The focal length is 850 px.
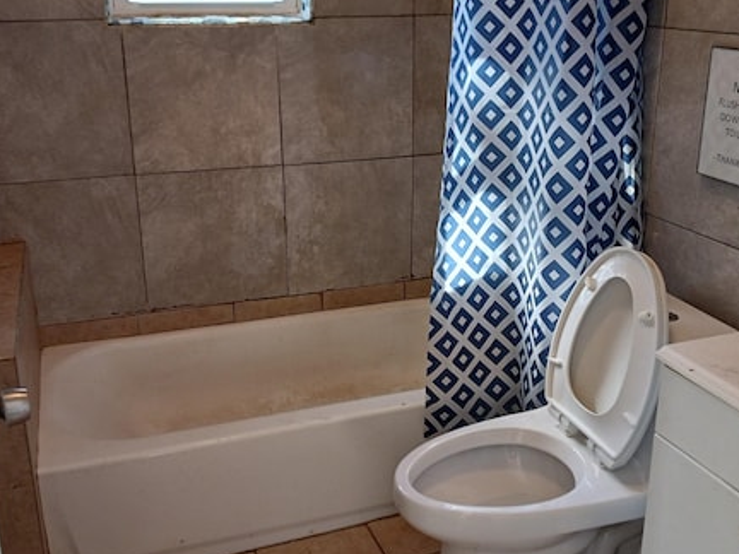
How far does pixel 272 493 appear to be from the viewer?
7.39 ft

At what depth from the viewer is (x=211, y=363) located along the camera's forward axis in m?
2.70

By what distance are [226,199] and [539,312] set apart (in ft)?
3.31

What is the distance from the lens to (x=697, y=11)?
2043 millimetres

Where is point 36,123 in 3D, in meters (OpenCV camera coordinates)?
(-0.92, -0.42, 2.35)

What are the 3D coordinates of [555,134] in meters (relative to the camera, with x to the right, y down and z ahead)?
(0.46, -0.35, 2.08)

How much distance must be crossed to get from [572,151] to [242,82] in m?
0.99

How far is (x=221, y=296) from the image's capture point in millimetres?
2697

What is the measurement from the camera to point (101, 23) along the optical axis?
7.59ft

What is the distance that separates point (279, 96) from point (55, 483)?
4.02 feet

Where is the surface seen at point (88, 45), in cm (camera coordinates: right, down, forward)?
(-77, -64, 232)

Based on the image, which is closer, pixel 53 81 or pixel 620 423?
pixel 620 423

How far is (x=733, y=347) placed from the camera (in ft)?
4.96

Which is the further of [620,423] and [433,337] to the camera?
[433,337]

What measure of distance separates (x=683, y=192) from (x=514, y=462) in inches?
32.5

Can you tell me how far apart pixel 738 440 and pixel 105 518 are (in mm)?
1499

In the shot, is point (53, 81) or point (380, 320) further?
point (380, 320)

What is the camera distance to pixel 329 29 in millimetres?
2501

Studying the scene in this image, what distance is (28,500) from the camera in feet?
6.40

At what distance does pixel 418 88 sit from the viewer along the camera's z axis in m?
2.66

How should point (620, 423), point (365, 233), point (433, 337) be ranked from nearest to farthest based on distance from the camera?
point (620, 423) < point (433, 337) < point (365, 233)

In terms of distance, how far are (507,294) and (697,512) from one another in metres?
0.91

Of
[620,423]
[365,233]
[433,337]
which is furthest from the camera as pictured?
[365,233]
